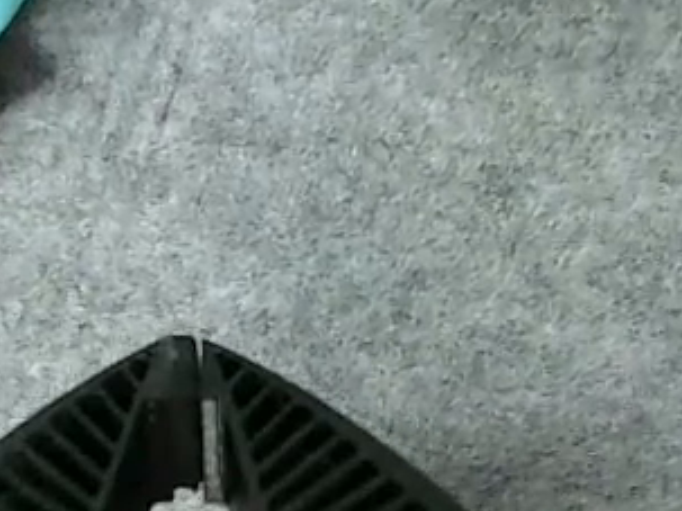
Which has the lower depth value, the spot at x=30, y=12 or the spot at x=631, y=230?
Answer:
the spot at x=30, y=12
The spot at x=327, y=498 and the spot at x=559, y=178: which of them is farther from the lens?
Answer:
the spot at x=559, y=178
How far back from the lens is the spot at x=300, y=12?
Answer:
7.5 inches
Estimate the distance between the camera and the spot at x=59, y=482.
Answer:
4.0 inches
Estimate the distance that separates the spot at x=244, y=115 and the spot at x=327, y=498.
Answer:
4.4 inches
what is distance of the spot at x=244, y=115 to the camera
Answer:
7.8 inches
